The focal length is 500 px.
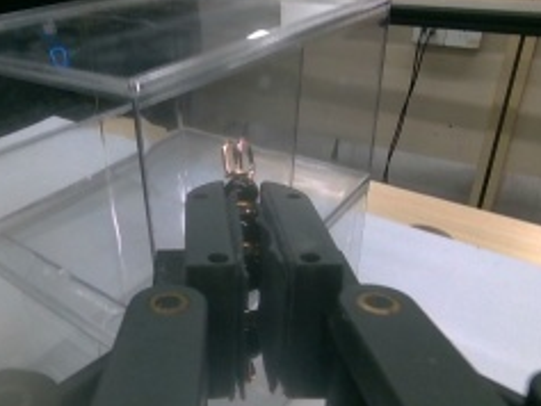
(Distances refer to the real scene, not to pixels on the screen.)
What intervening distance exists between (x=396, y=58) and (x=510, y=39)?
290mm

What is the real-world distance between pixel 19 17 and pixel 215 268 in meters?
0.219

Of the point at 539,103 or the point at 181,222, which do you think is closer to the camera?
the point at 181,222

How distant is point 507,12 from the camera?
1.069 meters

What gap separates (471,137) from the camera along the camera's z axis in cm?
154.1

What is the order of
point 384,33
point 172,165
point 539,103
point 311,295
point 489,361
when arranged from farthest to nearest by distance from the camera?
point 539,103, point 489,361, point 384,33, point 172,165, point 311,295

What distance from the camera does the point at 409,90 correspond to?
5.034ft

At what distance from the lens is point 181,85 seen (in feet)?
0.458

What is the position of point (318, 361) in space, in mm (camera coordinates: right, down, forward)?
(7, 26, 83)

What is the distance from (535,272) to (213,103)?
1.177 feet

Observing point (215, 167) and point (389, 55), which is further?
point (389, 55)

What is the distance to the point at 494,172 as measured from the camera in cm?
155.4

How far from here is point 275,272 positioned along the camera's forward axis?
8.4cm

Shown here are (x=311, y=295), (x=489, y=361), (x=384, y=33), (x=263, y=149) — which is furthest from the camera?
(x=489, y=361)

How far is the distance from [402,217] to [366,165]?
24.3 centimetres

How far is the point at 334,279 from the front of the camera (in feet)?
0.259

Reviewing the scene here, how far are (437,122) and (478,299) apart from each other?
4.115 ft

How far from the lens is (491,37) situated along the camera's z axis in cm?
140.5

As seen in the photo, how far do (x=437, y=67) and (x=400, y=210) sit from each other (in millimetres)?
1083

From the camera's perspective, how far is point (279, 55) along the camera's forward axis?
0.183 metres

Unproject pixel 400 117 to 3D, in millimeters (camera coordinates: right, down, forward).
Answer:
(379, -255, 1540)

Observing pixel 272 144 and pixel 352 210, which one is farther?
pixel 352 210

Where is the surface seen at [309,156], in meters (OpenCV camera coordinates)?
(0.017, -0.021, 0.227)
